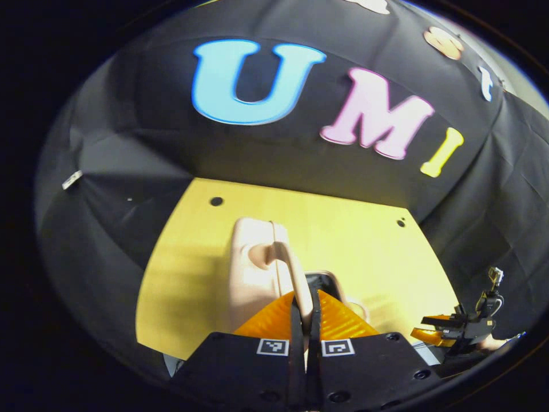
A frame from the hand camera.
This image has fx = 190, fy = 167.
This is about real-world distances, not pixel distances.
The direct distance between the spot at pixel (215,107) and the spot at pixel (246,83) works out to 11.8 cm.
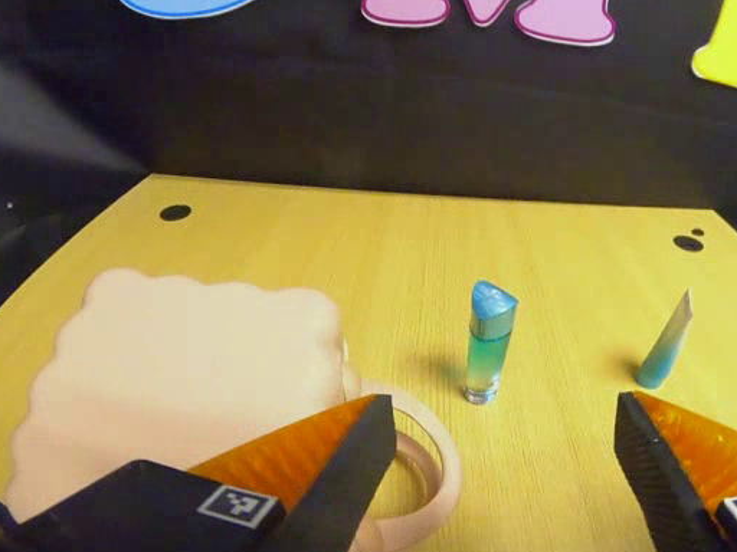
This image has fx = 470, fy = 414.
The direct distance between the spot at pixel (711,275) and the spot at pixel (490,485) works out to 51.0 cm.
